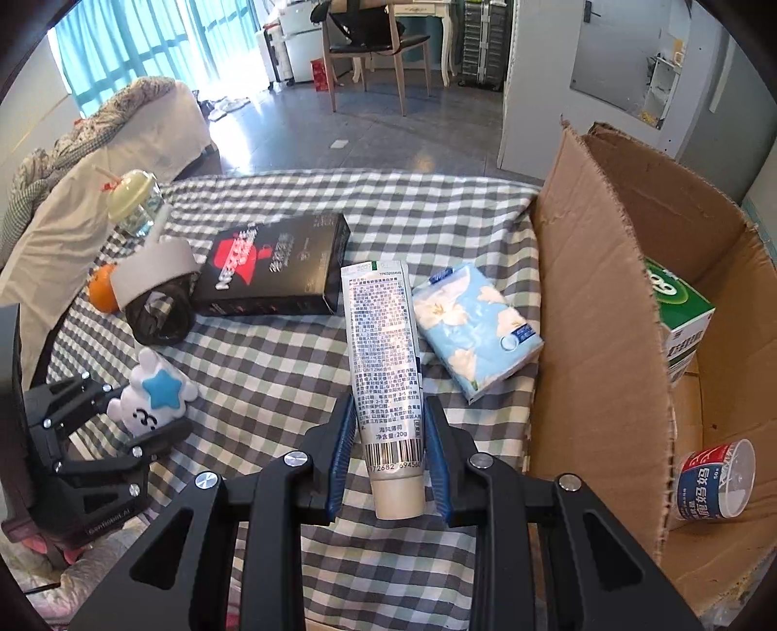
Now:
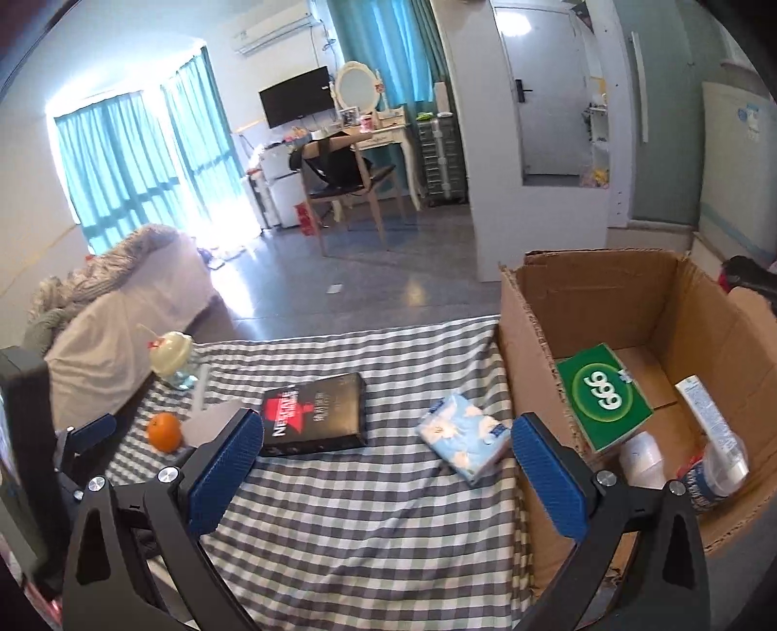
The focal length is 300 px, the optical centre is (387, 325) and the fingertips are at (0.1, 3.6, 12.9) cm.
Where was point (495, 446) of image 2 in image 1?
[516, 356]
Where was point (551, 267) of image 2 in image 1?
[622, 153]
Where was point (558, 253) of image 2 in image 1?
[632, 140]
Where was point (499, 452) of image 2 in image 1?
[518, 365]
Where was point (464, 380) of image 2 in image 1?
[482, 250]
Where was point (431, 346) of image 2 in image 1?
[444, 200]
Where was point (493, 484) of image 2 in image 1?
[498, 408]
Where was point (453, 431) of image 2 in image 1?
[460, 317]
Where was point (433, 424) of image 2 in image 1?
[431, 301]
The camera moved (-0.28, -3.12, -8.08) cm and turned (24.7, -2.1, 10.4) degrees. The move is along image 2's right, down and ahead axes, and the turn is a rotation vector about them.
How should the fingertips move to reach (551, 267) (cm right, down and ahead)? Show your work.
In image 1: (622, 153)
Lens distortion: too large to triangulate
Estimated depth ≈ 27.0 cm
Right of the camera ≈ 16.8 cm
Down from the camera ≈ -5.9 cm
Offset = (right, down, depth) - fingertips = (16.8, -5.9, 27.0) - (0.1, 3.6, 12.9) = (16.7, -9.5, 14.1) cm
If I closed now, would that point be between the fingertips? no
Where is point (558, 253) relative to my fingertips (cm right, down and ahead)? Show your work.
In image 1: (632, 140)
Lens distortion: too large to triangulate
Estimated depth ≈ 26.2 cm
Right of the camera ≈ 17.2 cm
Down from the camera ≈ -7.2 cm
Offset = (right, down, depth) - fingertips = (17.2, -7.2, 26.2) - (0.1, 3.6, 12.9) = (17.1, -10.8, 13.3) cm
If I closed now, would that point be between the fingertips? no
